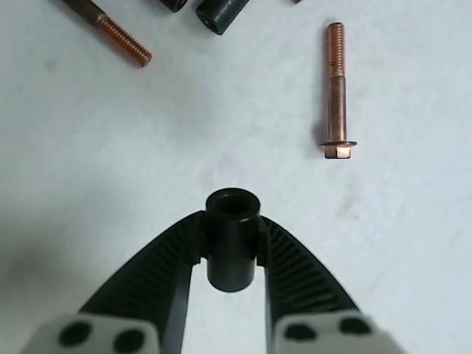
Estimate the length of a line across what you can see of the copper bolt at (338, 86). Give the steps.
Real size ≈ 7.3 cm
Edges: (338, 22), (338, 158)
Size in pixels = 158 − 22 = 136 px
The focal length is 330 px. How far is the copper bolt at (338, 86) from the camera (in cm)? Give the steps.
Depth = focal length × real size / size in pixels = 330 × 7.3 / 136 = 17.7 cm
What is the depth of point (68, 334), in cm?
7.2
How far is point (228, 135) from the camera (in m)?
0.187
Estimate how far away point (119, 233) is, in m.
0.187
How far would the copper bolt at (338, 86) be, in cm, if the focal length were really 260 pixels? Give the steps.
Depth = focal length × real size / size in pixels = 260 × 7.3 / 136 = 14.0 cm
